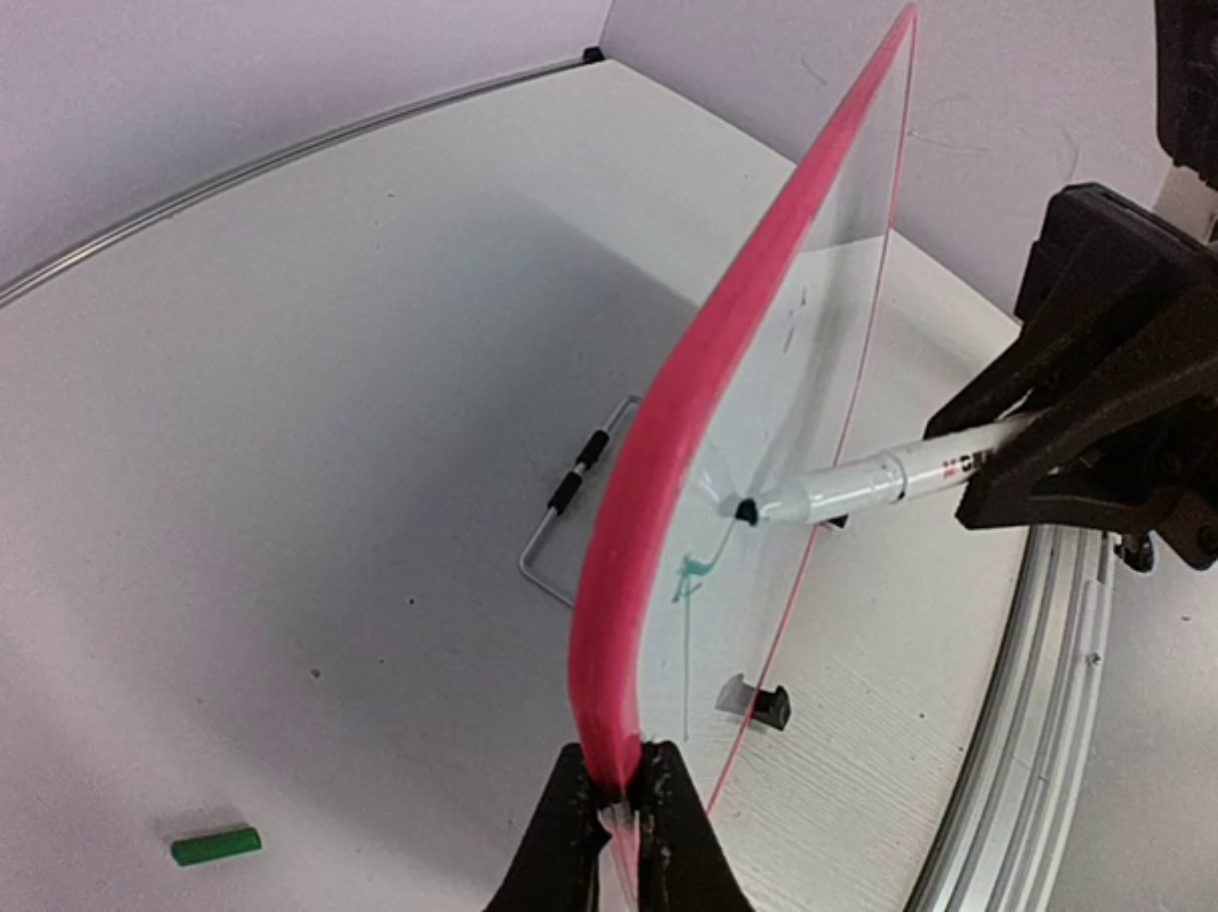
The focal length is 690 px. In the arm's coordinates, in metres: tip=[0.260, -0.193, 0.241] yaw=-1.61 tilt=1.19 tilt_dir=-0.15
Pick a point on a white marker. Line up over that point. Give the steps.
White marker: at (935, 465)
Spot straight below the gripper: (486, 861)
Error right in the picture ≈ 0.051 m
Error up in the picture ≈ 0.047 m
Picture right, in the arm's axes = (cos(yaw), sin(yaw)) = (cos(-1.61), sin(-1.61)) = (-0.039, -0.999)
Picture up, in the arm's axes = (-sin(yaw), cos(yaw)) = (0.999, -0.039)
Move = error right · picture right + error up · picture up = 0.051 · (-0.039, -0.999) + 0.047 · (0.999, -0.039) = (0.045, -0.053) m
New position = tip + move = (0.260, -0.193) + (0.045, -0.053) = (0.305, -0.246) m
Distance to move = √(0.045² + (-0.053)²) = 0.070 m
Lined up before the move (within 0.02 m)? 0.070 ≥ 0.02, so no
